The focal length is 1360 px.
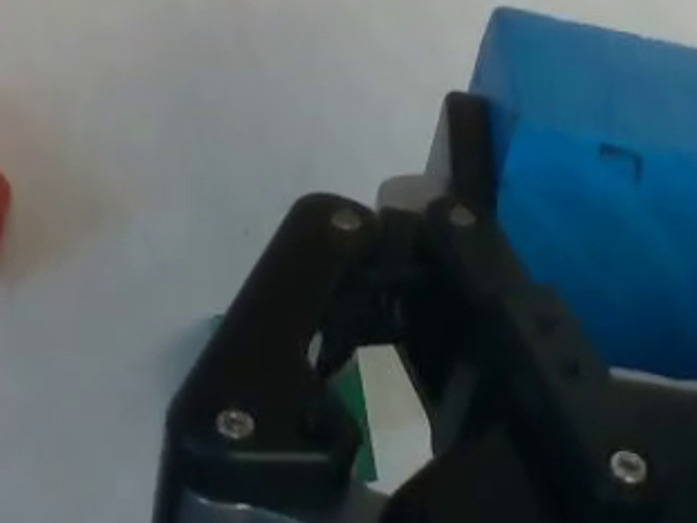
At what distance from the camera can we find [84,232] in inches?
18.64

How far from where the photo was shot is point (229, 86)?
45.2 cm

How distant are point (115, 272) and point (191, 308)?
30 mm

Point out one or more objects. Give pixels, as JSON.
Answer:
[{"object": "blue cube", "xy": [637, 221]}]

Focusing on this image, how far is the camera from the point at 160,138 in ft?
1.50

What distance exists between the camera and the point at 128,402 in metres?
0.51

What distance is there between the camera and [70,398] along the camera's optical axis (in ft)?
1.66

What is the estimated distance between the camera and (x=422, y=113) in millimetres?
462

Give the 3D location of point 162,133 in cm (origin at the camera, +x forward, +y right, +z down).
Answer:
(45.8, -6.1, -4.1)

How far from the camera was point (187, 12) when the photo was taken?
43.9cm

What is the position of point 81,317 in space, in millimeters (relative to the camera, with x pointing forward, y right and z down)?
(490, -94, 20)

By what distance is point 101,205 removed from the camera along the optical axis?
1.540 feet

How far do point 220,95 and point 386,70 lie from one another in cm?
5.4
